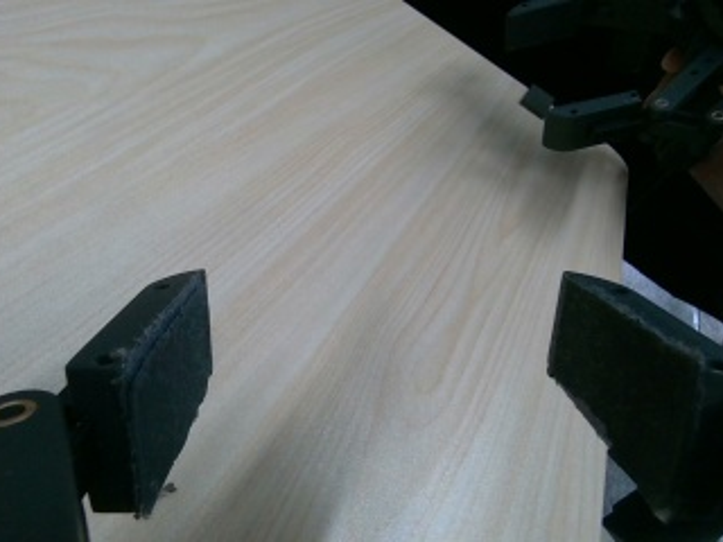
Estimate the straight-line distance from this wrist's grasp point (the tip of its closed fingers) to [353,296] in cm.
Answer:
5.8

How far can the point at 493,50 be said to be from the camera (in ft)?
1.40

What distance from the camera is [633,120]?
9.12 inches

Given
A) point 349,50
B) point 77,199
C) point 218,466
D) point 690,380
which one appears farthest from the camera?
point 349,50

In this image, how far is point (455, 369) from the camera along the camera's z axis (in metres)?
0.17

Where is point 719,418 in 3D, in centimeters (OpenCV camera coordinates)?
(4.8, 2.0, 6.8)

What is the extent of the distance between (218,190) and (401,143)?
0.11 m

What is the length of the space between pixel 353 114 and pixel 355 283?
0.11 metres

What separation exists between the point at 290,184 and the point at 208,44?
9.6 centimetres

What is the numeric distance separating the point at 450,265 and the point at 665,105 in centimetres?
12.3

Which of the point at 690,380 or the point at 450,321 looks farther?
the point at 450,321

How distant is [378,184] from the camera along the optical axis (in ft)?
0.72

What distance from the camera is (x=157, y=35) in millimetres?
219

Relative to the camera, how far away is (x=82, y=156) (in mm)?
157

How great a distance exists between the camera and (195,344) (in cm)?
9.0

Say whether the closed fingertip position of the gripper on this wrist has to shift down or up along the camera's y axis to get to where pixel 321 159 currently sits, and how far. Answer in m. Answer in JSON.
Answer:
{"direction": "up", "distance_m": 0.056}

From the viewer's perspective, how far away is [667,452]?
72mm

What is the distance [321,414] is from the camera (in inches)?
5.42

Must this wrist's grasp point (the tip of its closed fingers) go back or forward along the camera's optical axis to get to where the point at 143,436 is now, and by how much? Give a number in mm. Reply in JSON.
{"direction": "back", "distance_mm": 46}

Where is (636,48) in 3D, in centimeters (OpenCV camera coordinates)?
(15.4, -12.5, 28.1)

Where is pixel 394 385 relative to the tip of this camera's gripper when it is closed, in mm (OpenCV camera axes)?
(6, 28, 41)

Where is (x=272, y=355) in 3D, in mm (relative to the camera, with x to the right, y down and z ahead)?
(-26, 25, 143)

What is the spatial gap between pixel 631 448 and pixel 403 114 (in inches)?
8.88

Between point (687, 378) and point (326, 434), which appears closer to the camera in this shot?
point (687, 378)

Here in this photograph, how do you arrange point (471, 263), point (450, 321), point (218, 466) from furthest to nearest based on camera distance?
point (471, 263), point (450, 321), point (218, 466)

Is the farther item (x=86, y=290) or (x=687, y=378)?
(x=86, y=290)

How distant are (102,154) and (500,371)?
0.16 metres
